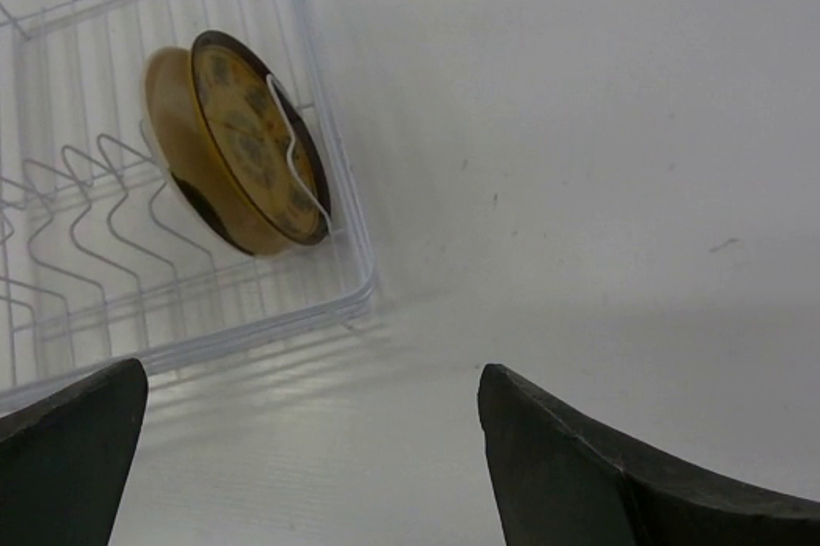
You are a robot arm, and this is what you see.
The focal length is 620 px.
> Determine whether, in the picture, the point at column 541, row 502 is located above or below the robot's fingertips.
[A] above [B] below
[B] below
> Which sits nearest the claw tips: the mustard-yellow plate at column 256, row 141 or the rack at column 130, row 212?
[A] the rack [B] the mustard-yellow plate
[B] the mustard-yellow plate
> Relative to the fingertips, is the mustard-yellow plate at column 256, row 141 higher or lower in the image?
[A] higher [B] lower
[A] higher
